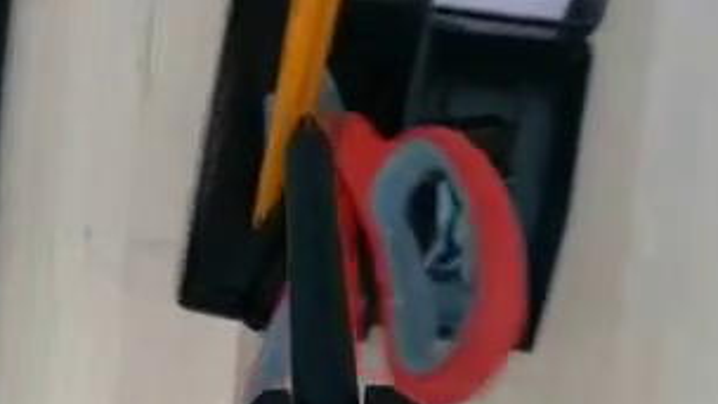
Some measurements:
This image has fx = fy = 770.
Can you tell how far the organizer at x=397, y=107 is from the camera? Around 19.3 centimeters.
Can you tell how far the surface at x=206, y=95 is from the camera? Around 31.0 centimeters.
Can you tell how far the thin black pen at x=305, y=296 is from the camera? Around 11.6 centimeters.
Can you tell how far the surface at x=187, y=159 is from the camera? Around 30.8 centimeters.
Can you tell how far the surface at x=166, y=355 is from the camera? Around 30.0 centimeters.
